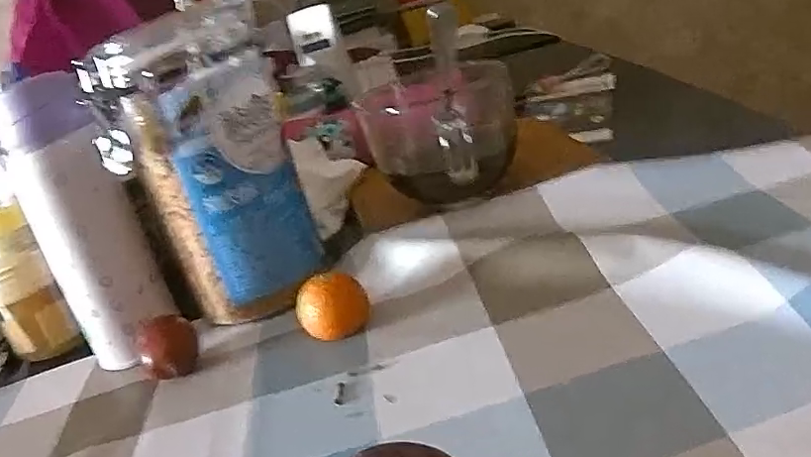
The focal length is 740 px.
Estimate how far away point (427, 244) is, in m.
0.43
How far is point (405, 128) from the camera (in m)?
0.43
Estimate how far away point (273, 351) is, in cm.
40.8
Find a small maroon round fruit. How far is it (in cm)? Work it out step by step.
Location: (167, 342)
Edge pixels: (161, 316), (173, 377)
Size in the image = sqrt((173 - 161)**2 + (377 - 316)**2) = 62 px
Real size ~ 3.5 cm
Depth = focal length * real size / size in the image = 740 * 3.5 / 62 = 41.8 cm
